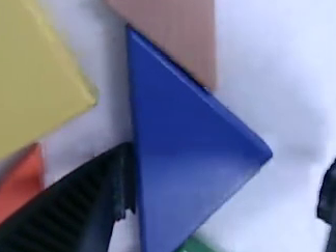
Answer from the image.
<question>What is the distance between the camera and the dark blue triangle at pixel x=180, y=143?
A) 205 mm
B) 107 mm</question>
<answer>B</answer>
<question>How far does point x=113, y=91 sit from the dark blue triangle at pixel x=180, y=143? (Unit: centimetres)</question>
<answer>2.0 cm.</answer>
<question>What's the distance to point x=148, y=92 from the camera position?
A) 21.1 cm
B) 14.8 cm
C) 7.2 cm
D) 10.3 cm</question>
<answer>D</answer>
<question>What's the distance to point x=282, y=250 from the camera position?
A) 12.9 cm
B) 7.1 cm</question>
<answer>A</answer>
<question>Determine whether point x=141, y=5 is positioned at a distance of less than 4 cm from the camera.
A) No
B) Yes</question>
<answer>A</answer>
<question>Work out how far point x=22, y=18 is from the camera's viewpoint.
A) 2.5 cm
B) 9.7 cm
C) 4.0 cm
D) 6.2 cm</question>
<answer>B</answer>
